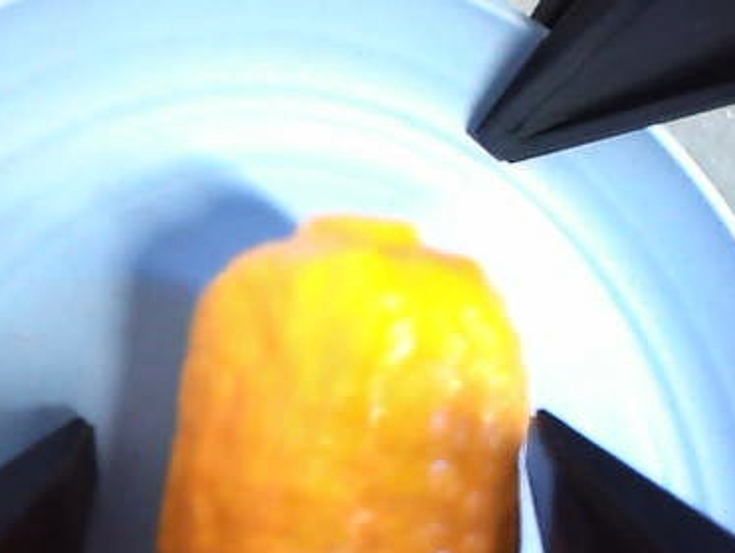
the orange-yellow corn at [339, 482]/point [539, 106] farther from lens: Point [539, 106]
point [111, 320] camera range: 13 cm
point [514, 177] camera depth: 16 cm
estimated depth of point [426, 221]: 16 cm
dist point [323, 444] to point [426, 221]: 6 cm
farthest of point [520, 224] and point [607, 108]: Point [520, 224]
estimated depth of point [323, 444]: 10 cm
